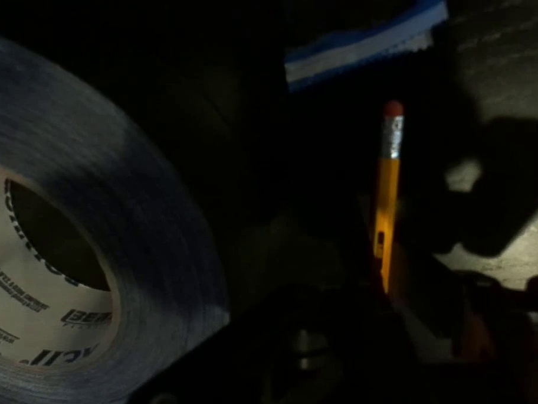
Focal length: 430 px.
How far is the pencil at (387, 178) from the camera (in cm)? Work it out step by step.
Physical span ≈ 5.7 cm
Endpoints: (380, 264), (394, 101)
Apparent span = sqrt((394 - 380)^2 + (264 - 101)^2) = 164 px
Depth = focal length * physical span / apparent span = 430 * 5.7 / 164 = 14.9 cm
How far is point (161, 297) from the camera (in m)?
0.14
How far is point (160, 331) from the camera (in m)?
0.14
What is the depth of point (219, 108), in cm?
15.8
